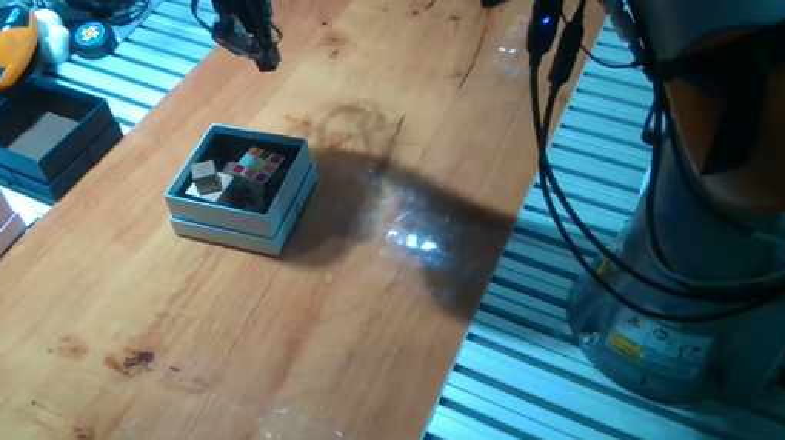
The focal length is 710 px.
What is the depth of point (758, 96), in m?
0.458
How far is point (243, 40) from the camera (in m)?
0.758
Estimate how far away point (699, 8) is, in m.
0.461
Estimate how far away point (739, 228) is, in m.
0.509
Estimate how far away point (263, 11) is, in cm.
79.3
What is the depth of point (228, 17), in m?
0.745
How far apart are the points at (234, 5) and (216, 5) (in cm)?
1.9
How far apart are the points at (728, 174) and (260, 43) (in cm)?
50.1
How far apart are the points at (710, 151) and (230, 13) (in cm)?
48.2
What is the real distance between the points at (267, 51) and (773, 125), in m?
0.526
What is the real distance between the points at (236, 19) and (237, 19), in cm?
0.2
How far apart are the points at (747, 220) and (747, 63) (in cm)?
11.4
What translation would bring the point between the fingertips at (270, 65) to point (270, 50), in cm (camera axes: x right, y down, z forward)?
0.1, -1.6, -0.9
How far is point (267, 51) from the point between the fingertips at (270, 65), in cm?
3.2
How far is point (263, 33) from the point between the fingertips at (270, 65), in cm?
4.1
